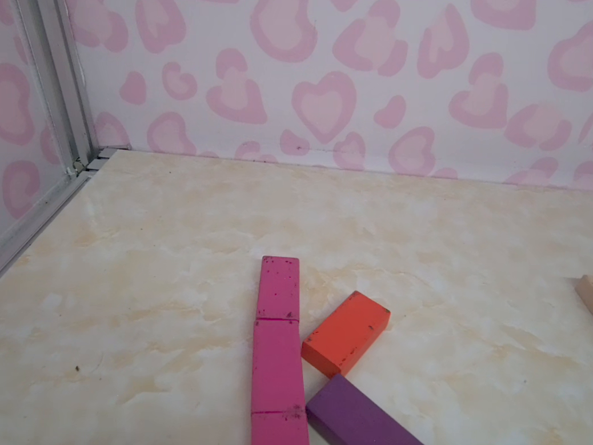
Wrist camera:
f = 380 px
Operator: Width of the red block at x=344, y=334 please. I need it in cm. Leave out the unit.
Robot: 3.1
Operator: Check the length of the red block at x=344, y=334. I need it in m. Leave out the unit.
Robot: 0.060
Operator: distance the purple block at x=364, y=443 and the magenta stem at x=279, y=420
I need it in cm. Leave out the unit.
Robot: 4.4
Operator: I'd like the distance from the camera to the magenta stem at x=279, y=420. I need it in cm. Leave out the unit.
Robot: 19.6
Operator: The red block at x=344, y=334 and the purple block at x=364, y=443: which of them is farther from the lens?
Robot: red block
